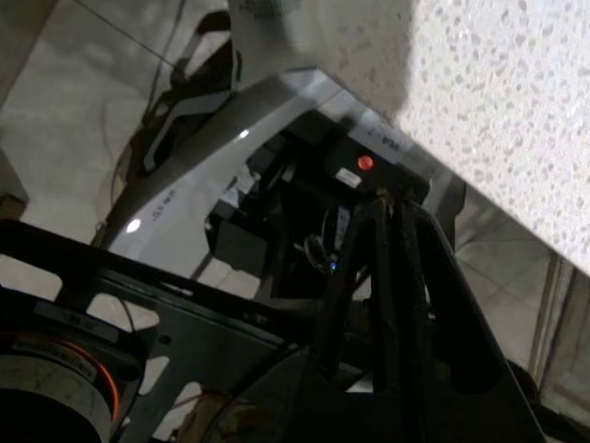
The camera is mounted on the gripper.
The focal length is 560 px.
Question: Checking: how far is pixel (226, 103) from my camera right now?
Answer: It's about 35.4 in away.

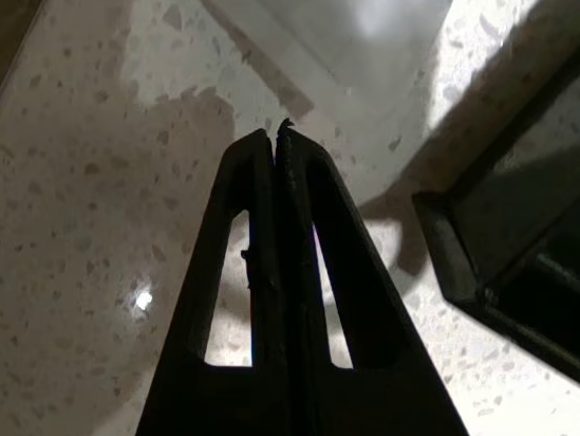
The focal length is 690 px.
Question: Checking: how far is pixel (162, 193) from my camera right now?
Answer: It's about 6.8 in away.

